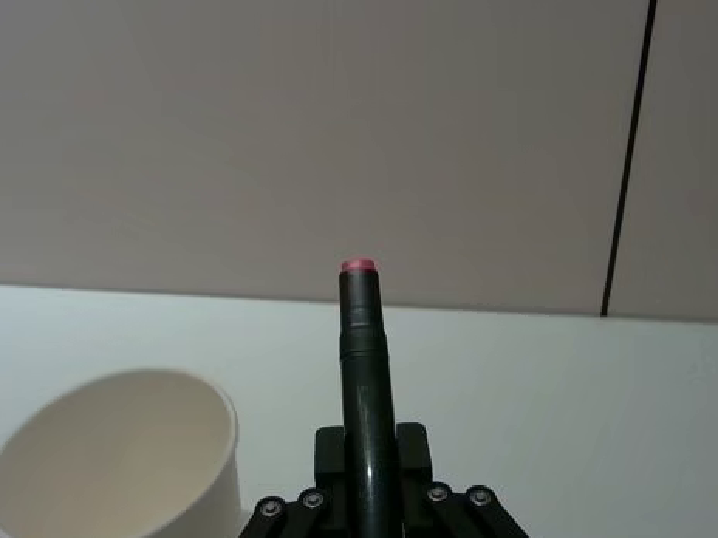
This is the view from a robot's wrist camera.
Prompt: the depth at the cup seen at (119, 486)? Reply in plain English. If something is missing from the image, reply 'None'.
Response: Measured from the camera, the cup seen at (119, 486) is 26.7 cm away.

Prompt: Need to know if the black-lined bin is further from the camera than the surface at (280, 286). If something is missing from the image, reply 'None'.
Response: None

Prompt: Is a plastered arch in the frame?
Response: No

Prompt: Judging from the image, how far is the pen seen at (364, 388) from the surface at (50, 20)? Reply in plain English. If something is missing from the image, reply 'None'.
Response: Going straight from the pen seen at (364, 388) to the surface at (50, 20) covers 37.5 cm.

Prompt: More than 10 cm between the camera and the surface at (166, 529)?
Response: Yes

